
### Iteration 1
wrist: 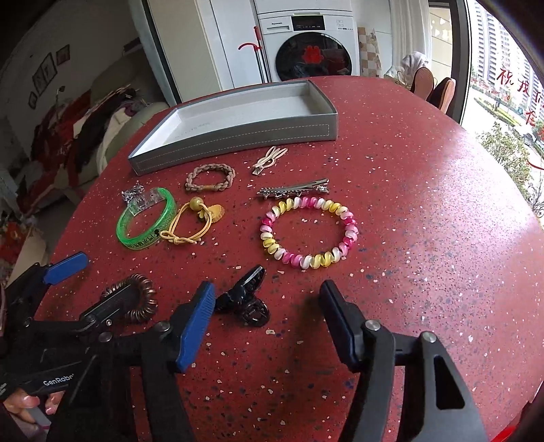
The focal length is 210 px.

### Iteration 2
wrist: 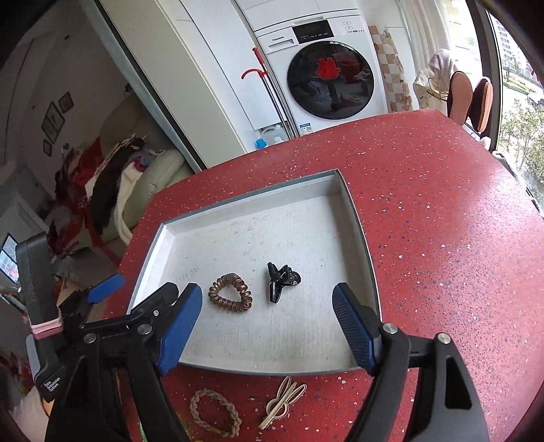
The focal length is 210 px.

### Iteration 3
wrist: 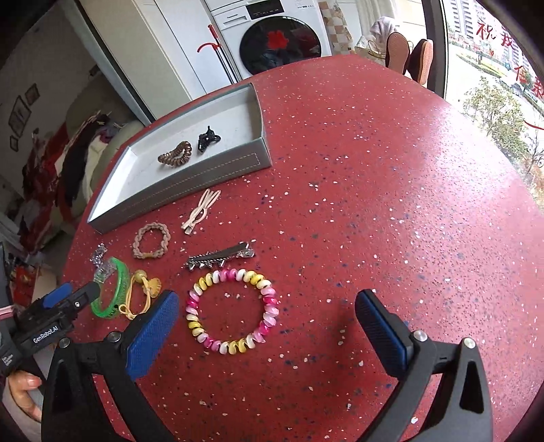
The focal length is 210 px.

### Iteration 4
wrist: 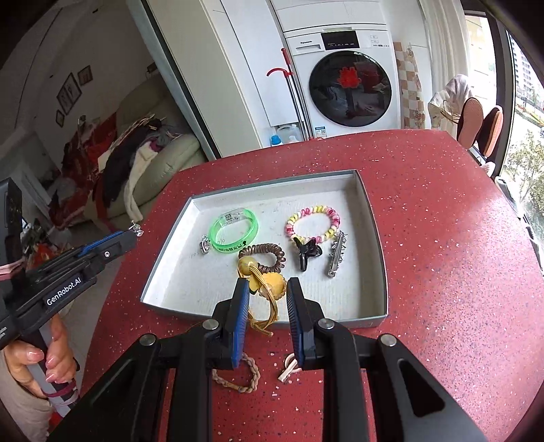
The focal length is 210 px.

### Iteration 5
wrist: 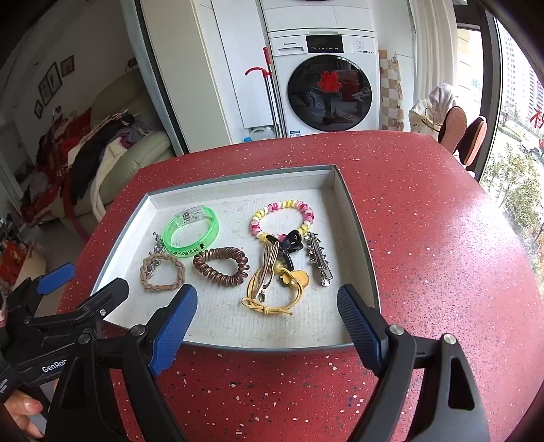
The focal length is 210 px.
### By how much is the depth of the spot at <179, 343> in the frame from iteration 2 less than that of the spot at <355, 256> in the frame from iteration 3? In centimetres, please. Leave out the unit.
5.9

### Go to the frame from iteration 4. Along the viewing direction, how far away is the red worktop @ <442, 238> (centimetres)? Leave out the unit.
19.7

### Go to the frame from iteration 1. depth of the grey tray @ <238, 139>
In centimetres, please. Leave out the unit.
23.3

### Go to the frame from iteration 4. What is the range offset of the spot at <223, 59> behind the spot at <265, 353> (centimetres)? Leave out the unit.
52.0

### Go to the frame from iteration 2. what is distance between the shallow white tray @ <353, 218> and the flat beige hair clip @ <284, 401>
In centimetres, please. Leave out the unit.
18.1

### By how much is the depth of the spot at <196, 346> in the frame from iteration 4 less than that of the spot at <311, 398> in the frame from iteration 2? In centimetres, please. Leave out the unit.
6.8

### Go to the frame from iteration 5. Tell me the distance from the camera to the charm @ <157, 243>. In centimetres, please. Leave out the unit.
24.8

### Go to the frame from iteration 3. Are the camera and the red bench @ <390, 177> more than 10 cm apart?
Yes.

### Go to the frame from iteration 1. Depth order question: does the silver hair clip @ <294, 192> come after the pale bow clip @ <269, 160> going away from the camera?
No.

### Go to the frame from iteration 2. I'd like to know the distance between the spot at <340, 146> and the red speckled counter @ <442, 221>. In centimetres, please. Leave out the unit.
21.9

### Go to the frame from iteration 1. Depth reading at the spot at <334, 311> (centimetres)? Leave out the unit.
9.0

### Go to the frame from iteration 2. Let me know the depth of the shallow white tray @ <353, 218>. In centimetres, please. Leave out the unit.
19.3

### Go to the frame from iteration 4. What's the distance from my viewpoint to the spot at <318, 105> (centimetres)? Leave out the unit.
106.2

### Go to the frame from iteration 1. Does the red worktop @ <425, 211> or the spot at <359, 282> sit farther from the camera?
red worktop @ <425, 211>

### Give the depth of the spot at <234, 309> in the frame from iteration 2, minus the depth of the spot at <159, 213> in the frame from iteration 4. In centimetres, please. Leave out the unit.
-24.7

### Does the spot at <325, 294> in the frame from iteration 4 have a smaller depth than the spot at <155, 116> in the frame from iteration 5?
Yes.

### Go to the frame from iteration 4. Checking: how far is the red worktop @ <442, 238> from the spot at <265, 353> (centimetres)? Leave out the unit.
25.5

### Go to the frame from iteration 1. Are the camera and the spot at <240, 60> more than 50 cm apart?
Yes.

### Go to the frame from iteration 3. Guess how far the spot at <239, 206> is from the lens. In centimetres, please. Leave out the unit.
19.3

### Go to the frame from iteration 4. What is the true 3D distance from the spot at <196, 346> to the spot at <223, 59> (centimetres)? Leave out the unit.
107.7

